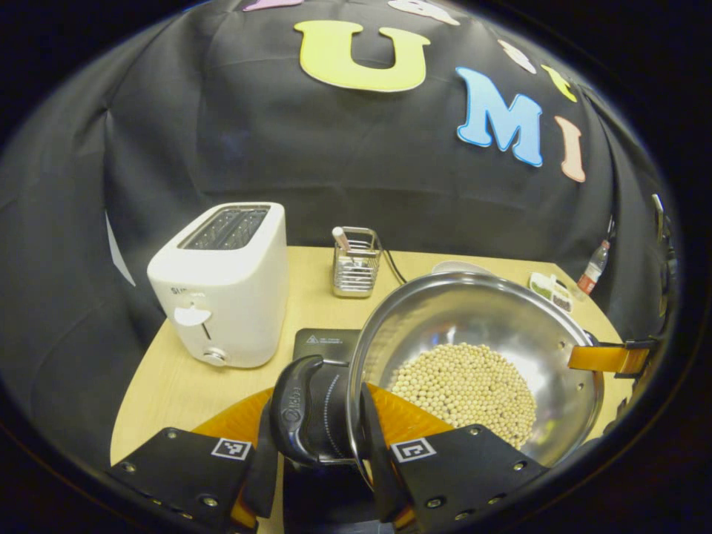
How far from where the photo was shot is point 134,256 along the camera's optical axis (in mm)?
467

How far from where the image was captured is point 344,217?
0.599 meters

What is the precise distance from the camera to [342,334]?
0.288 metres

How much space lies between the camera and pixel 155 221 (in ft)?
1.489

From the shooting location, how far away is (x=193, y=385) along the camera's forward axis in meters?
0.219

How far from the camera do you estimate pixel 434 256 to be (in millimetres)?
640

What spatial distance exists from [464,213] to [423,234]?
0.154 m

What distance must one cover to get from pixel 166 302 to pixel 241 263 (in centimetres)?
9.2

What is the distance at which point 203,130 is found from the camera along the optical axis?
0.378 metres

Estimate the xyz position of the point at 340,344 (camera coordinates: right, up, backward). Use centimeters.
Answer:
(-1.7, -10.6, -27.3)

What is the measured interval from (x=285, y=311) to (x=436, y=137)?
58.5 centimetres

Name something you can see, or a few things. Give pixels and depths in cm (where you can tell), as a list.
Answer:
- black induction cooktop (325, 344): 27.0 cm
- white toaster (228, 285): 17.7 cm
- wire utensil rack (355, 263)
- steel pot (443, 311): 22.6 cm

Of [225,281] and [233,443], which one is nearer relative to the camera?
[233,443]

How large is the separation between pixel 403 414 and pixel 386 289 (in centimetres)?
39.5

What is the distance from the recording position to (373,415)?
89mm

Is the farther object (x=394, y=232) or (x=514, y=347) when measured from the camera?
(x=394, y=232)

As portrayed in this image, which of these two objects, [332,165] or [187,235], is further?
[332,165]

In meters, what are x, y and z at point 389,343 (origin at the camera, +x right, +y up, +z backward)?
(0.030, -0.073, -0.191)
